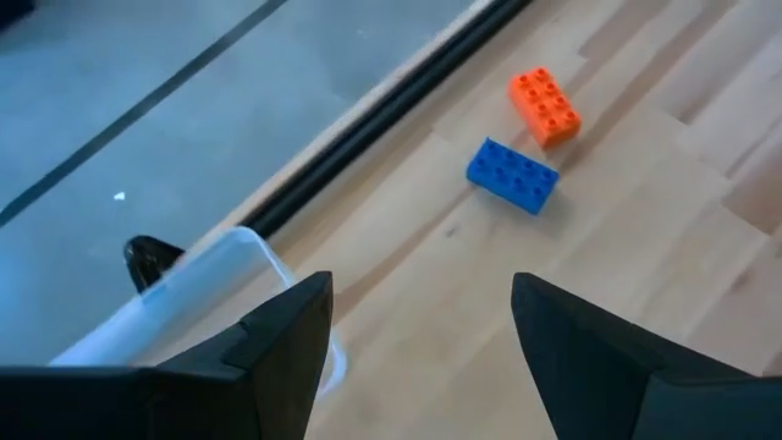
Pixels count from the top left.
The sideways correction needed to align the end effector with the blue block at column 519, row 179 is 85 millimetres to the right.
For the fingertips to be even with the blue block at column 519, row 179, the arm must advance 197 millimetres.
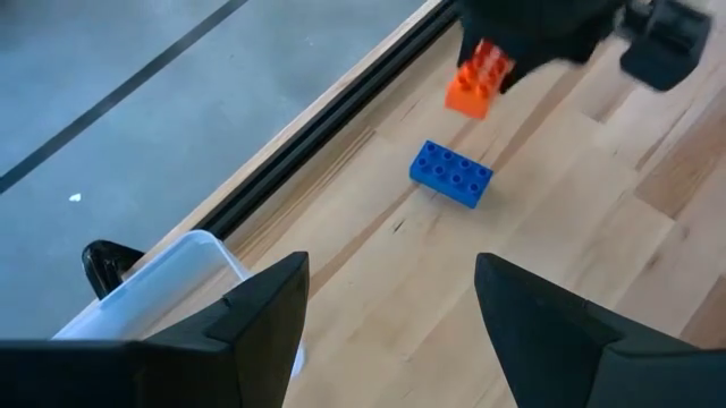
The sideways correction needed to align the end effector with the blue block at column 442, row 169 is 55 millimetres to the right.
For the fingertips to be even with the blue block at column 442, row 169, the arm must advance 209 millimetres.
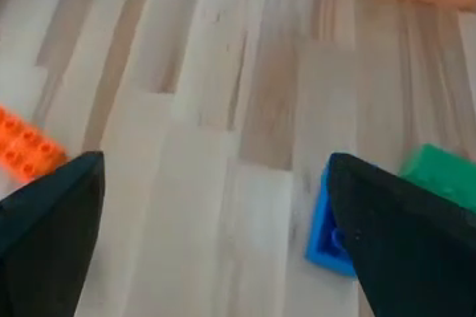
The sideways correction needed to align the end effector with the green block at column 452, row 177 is 152 millimetres to the right.
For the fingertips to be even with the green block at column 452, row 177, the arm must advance 132 millimetres.
